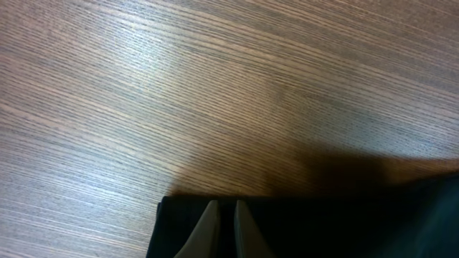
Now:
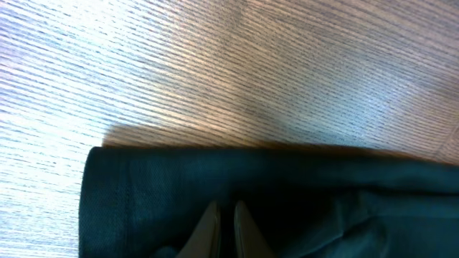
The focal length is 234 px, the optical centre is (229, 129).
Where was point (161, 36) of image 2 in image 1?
[232, 107]
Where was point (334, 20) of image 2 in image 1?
[346, 96]
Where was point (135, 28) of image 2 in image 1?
[217, 102]
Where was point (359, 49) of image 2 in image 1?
[365, 114]
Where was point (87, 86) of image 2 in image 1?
[184, 136]
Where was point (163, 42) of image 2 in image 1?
[233, 110]
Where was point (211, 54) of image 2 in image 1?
[263, 117]
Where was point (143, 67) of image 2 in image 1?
[219, 125]
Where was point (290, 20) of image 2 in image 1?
[316, 97]
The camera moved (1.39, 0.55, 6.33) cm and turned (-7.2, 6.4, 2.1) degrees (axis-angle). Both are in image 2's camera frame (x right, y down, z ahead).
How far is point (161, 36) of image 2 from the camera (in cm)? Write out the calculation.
Match in image 1: (232, 107)
Lens distortion: small
Without the rotation = (232, 107) rotated by (7.2, -6.4, -2.1) degrees = (204, 77)
Parallax in x = 204 - 161 = 43 px
Pixels from centre = 204 - 229 = -25 px
Depth = (focal length · move right - pixels from centre · move ahead) / parallax = (234 · 1.39 - (-25) · 6.33) / 43 = (325.26 - (-158.25)) / 43 = 483.51 / 43 = 11.2 cm
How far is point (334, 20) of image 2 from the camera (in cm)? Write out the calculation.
Match in image 1: (346, 96)
Lens distortion: small
Without the rotation = (346, 96) rotated by (7.2, -6.4, -2.1) degrees = (316, 64)
Parallax in y = 64 - 20 = 44 px
Pixels from centre = 64 - 129 = -65 px
Depth = (focal length · move down - pixels from centre · move ahead) / parallax = (234 · 0.55 - (-65) · 6.33) / 44 = (128.7 - (-411.45)) / 44 = 540.15 / 44 = 12.3 cm
